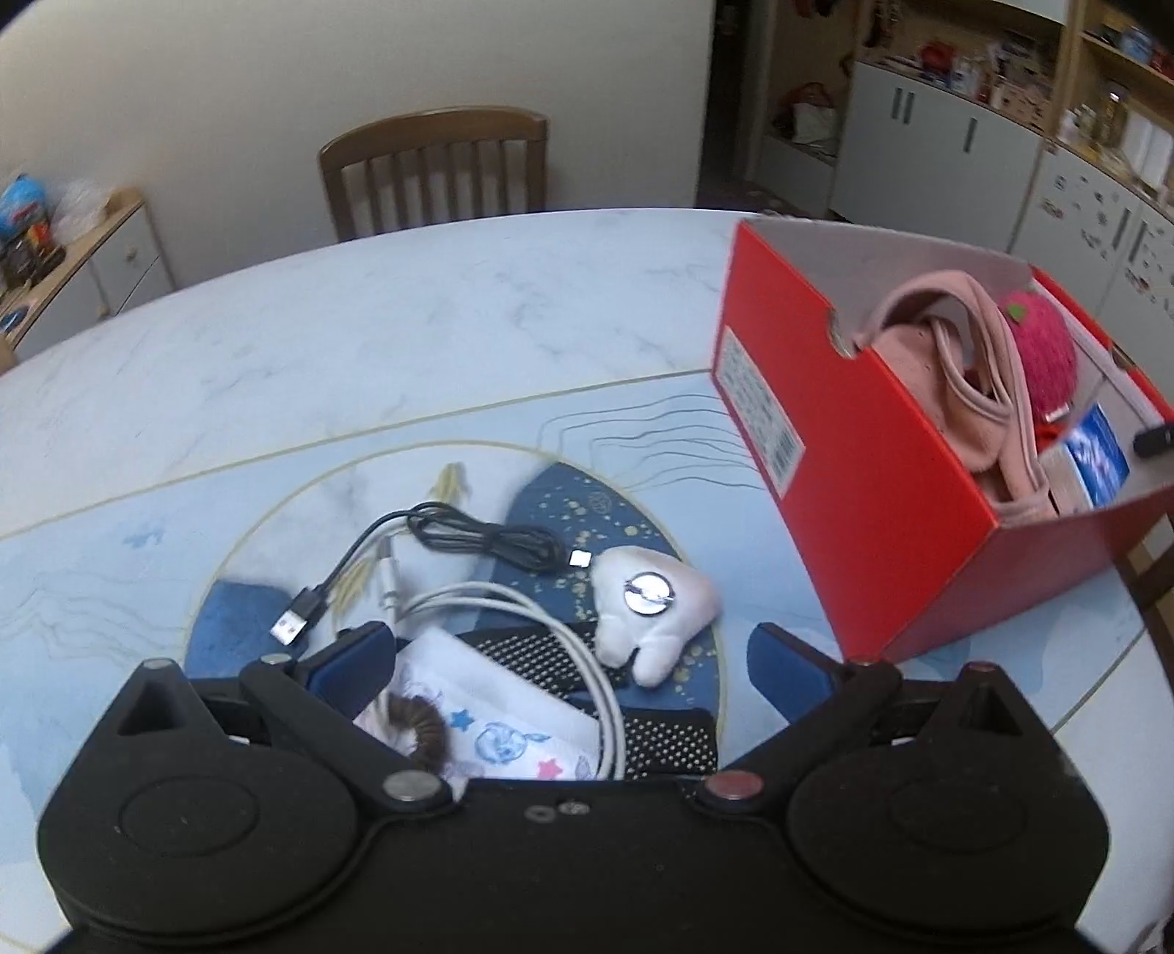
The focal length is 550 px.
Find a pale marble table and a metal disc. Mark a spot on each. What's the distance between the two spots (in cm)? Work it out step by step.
Pale marble table: at (309, 353), depth ≈ 35.8 cm
Metal disc: at (654, 606), depth ≈ 20.7 cm
Difference across the image ≈ 27.0 cm
Depth difference = 35.8 - 20.7 = 15.1 cm
Distance = sqrt(difference across the image^2 + depth difference^2) = sqrt(27.0^2 + 15.1^2) = 30.9 cm
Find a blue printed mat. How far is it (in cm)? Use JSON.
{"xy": [111, 573], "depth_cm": 23.4}
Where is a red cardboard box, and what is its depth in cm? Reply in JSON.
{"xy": [866, 470], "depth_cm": 18.9}
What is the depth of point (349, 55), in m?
0.734
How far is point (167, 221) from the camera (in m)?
0.832
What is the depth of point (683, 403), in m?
0.322
